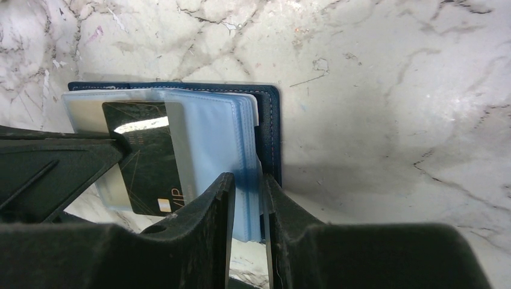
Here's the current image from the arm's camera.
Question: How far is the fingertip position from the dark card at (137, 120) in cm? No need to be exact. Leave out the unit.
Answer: 8

